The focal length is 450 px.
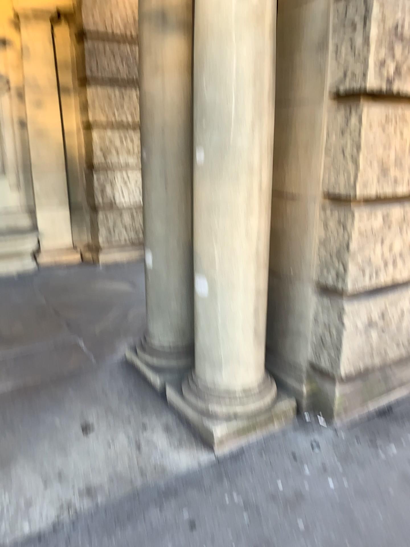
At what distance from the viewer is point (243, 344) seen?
8.15ft

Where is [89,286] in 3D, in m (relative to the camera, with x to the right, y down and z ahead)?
(-1.25, 0.20, 4.93)

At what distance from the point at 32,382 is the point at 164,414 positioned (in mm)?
944

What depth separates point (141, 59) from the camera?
2.63 metres

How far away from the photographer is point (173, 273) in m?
2.98

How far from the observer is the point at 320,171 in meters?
2.43

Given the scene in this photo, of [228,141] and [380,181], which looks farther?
[380,181]

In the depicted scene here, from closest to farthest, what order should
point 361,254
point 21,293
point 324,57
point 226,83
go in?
point 226,83 < point 324,57 < point 361,254 < point 21,293

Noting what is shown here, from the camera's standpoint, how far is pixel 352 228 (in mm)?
2439

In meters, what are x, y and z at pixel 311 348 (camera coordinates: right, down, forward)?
(0.65, 0.49, 2.73)

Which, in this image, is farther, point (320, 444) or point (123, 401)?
point (123, 401)

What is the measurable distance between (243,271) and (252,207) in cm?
33

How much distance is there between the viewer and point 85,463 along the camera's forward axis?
227 cm

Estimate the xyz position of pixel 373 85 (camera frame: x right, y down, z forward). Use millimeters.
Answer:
(841, -902, 2250)

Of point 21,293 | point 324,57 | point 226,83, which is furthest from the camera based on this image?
point 21,293

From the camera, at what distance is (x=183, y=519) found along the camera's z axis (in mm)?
1956

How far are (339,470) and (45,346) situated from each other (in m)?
2.29

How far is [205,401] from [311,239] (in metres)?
1.09

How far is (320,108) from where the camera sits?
2.37m

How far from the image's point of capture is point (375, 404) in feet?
9.23

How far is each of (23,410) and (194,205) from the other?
1576 mm

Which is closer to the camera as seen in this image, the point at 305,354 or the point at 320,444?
the point at 320,444

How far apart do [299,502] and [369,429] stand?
0.73 metres
